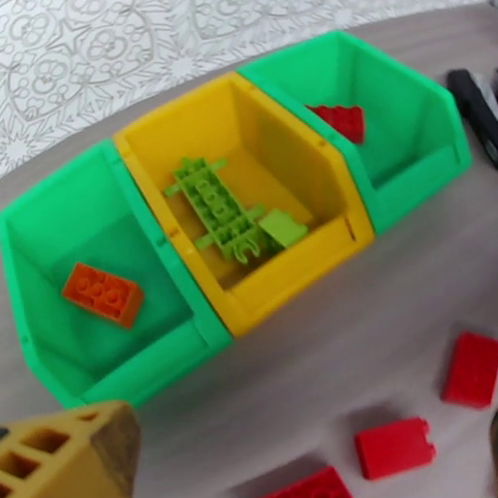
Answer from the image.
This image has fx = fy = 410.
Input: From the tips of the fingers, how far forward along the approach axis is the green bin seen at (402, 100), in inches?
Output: 11.9 inches
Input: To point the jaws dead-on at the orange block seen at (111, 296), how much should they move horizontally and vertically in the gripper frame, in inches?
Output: 5.8 inches left and 3.3 inches down
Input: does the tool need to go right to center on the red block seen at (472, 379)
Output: yes
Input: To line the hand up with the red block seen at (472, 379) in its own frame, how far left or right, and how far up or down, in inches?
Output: 4.3 inches right and 4.3 inches down
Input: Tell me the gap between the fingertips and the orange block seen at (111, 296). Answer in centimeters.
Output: 23.6 centimeters
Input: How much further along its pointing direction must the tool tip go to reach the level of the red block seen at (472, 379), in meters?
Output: 0.110 meters
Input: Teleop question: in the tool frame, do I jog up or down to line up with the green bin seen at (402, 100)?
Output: up
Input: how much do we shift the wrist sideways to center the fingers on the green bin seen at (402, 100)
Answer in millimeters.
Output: 87 millimeters right
